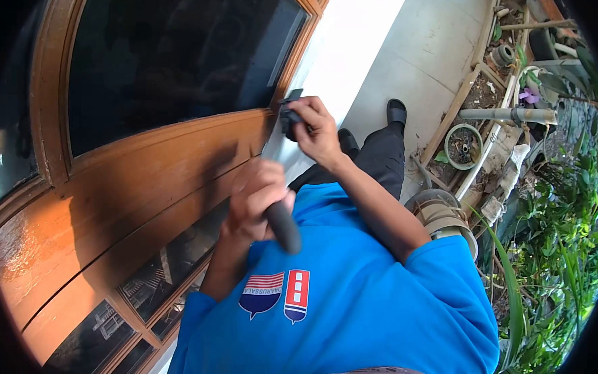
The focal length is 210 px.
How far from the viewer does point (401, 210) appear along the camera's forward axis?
334 mm

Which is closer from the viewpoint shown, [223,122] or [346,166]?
[223,122]

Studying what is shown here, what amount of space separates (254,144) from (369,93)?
0.83 metres

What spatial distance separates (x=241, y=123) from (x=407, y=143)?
103.7cm

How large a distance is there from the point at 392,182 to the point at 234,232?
39.9 centimetres

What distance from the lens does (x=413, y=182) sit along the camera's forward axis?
3.748ft

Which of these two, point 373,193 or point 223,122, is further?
point 373,193

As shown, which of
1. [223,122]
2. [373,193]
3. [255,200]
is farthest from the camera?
[373,193]

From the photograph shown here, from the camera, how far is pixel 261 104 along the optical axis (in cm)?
38.6

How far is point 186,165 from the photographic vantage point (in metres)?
0.23

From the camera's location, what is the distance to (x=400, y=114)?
0.96 m

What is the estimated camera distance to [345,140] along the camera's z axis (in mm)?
1120

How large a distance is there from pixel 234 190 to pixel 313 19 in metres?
0.34

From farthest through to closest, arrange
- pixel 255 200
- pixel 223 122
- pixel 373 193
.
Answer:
pixel 373 193 → pixel 223 122 → pixel 255 200

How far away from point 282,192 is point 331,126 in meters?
0.18

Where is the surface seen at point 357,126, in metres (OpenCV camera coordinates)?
(0.319, -0.326, 1.062)

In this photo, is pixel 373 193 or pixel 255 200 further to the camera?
pixel 373 193

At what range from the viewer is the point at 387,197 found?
13.66 inches

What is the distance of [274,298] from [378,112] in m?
1.05

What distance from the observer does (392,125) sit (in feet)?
3.23

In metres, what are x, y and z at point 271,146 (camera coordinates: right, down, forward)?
(-0.065, -0.095, 0.473)

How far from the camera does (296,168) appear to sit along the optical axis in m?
0.83

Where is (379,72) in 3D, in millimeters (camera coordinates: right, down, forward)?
(440, -627, 948)
